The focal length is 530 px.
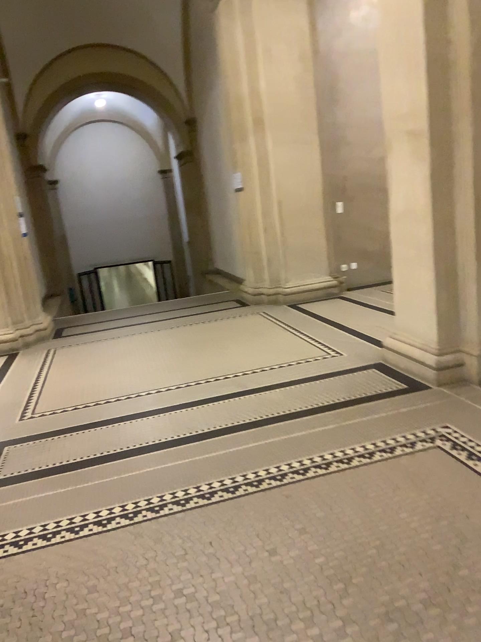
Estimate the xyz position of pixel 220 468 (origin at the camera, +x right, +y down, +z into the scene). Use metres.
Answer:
(-0.10, 0.84, 2.88)

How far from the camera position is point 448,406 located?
328cm

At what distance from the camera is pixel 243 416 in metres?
3.57

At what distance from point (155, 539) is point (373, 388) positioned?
1.97 metres

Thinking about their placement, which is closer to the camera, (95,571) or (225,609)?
(225,609)

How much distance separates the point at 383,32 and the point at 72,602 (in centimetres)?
375

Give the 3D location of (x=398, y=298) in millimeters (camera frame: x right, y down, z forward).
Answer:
(1217, -119, 4059)

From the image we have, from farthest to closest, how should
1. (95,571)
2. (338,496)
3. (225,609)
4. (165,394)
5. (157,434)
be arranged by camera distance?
(165,394) → (157,434) → (338,496) → (95,571) → (225,609)

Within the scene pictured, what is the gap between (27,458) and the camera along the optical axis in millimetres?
3270

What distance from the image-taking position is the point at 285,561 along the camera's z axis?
6.78ft

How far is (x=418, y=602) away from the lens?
5.88 ft

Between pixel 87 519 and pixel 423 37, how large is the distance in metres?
3.38

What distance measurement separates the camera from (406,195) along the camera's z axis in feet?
12.2

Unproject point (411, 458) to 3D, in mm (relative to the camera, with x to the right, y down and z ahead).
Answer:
(884, 747, 2734)

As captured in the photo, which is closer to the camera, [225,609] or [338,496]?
[225,609]

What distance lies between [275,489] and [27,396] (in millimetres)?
2651

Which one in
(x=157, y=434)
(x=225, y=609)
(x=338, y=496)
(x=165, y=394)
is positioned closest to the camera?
(x=225, y=609)

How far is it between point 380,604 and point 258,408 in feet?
6.33

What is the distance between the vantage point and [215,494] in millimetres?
2623

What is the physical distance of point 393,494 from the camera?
96.0 inches

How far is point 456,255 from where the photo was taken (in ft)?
11.6

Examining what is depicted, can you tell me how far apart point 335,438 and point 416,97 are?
2.23 meters
